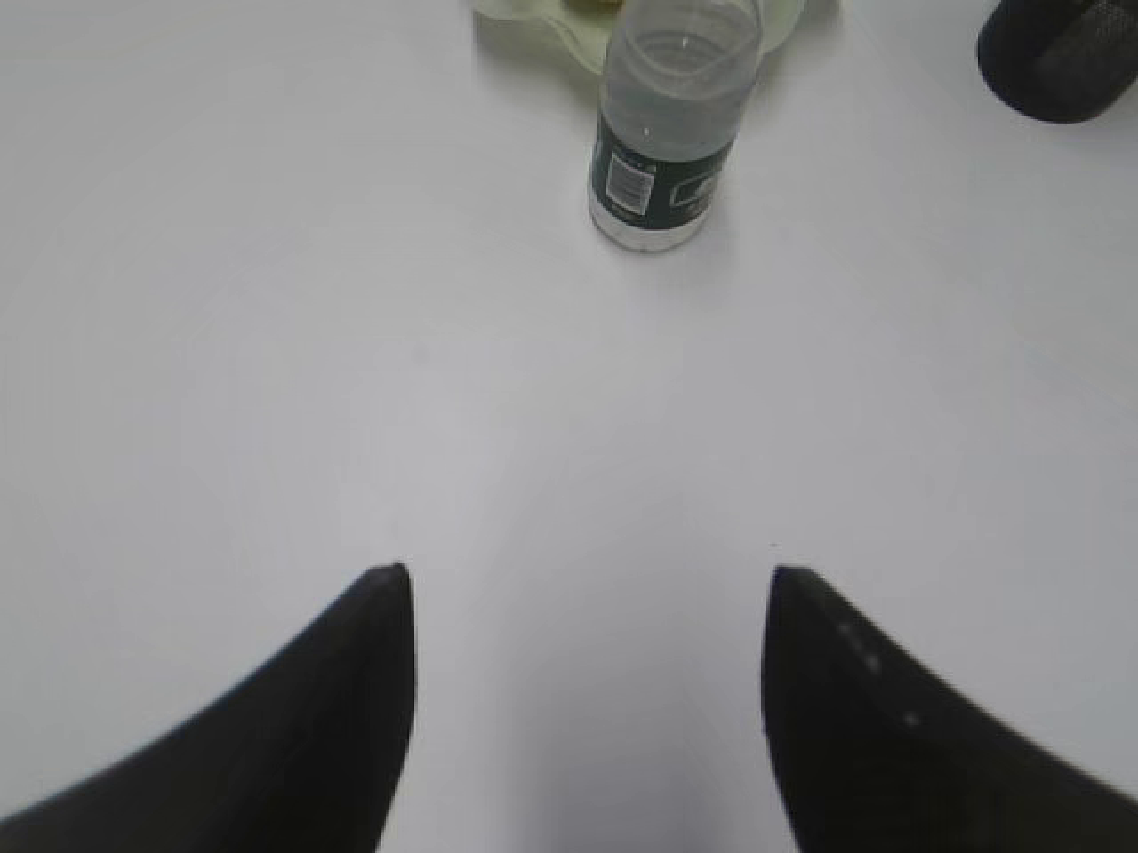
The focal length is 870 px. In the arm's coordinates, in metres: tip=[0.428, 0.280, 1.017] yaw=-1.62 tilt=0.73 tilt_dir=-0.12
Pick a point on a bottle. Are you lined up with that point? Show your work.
Bottle: pixel (681, 63)
Spot straight below the gripper: (540, 700)
Error right in the image ≈ 0.043 m
Error up in the image ≈ 0.211 m
Image right, in the arm's axes = (cos(yaw), sin(yaw)) = (cos(-1.62), sin(-1.62)) = (-0.049, -0.999)
Image up, in the arm's axes = (-sin(yaw), cos(yaw)) = (0.999, -0.049)
Move = error right * image right + error up * image up = 0.043 * (-0.049, -0.999) + 0.211 * (0.999, -0.049) = (0.209, -0.053) m
New position = tip + move = (0.428, 0.280) + (0.209, -0.053) = (0.637, 0.227) m
Length of the move = sqrt(0.209^2 + (-0.053)^2) = 0.216 m
Lined up (within 0.02 m)? 0.216 >= 0.02, so no
